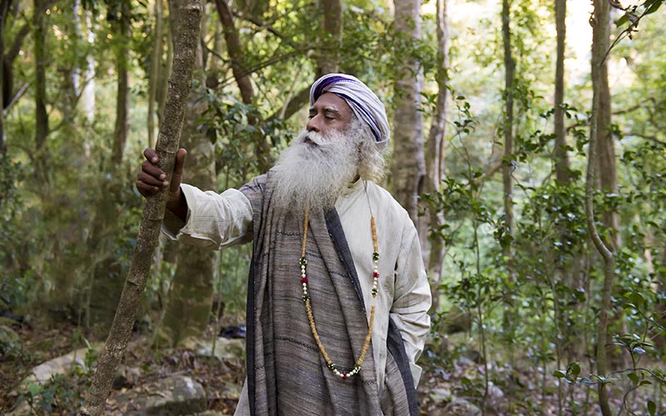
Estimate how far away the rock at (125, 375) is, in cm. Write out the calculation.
Edge pixels: (114, 376), (141, 376)
Physical size ≈ 20.7 cm
Size in pixels = 141 - 114 = 27 px
Focal length ≈ 620 px
Distance = focal length * physical size / size in pixels = 620 * 20.7 / 27 = 475.3 cm
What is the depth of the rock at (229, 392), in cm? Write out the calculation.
Edge pixels: (221, 391), (241, 391)
Physical size ≈ 16.3 cm
Size in pixels = 241 - 221 = 20 px
Distance = focal length * physical size / size in pixels = 620 * 16.3 / 20 = 505.3 cm
